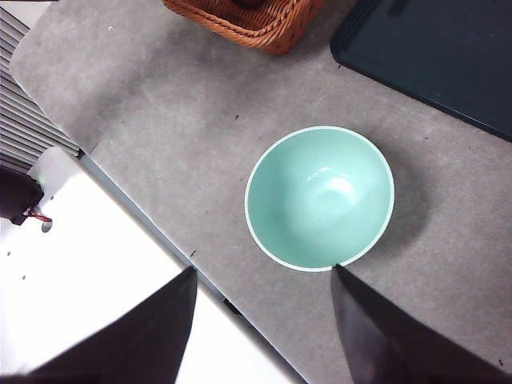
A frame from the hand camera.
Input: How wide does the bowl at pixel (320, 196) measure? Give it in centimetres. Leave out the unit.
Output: 11.4
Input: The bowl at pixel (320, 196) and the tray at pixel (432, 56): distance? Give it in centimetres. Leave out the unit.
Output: 16.6
